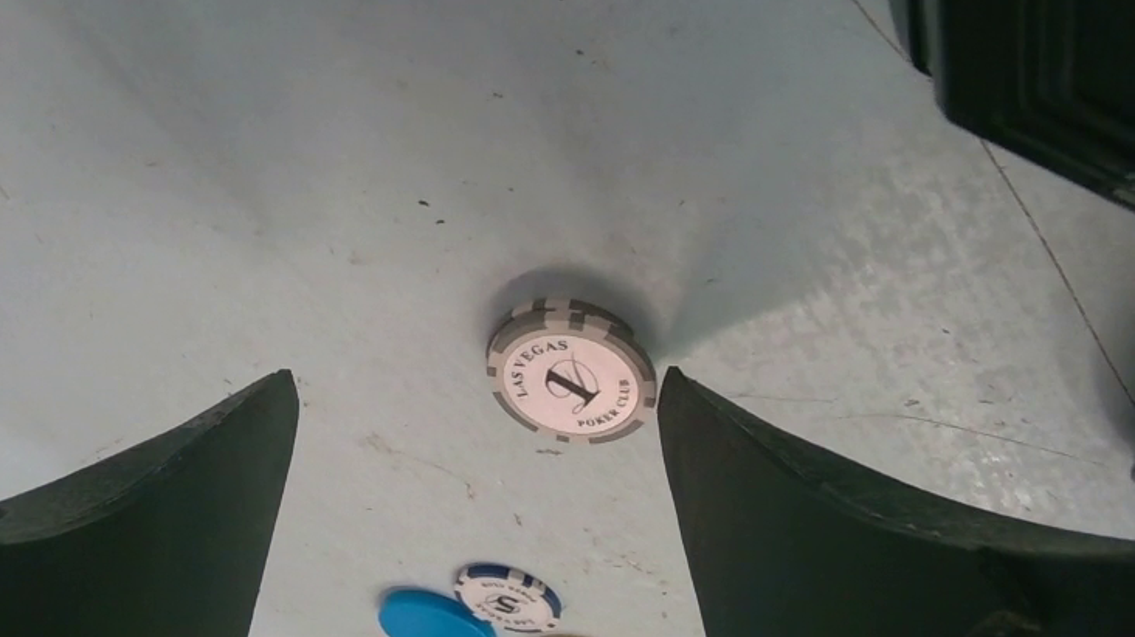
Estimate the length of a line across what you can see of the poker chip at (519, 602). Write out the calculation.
Real span ≈ 3.9 cm
Edge pixels: (458, 578), (559, 618)
Span in pixels = √((559 − 458)² + (618 − 578)²) = 109 px
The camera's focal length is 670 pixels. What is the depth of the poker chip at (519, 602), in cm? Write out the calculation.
Depth = focal length × real span ÷ span in pixels = 670 × 3.9 ÷ 109 = 24.0 cm
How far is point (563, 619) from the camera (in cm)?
24.5
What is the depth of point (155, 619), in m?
0.09
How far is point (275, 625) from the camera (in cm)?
32.9
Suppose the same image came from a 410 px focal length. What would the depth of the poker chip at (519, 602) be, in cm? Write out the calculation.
Depth = focal length × real span ÷ span in pixels = 410 × 3.9 ÷ 109 = 14.7 cm
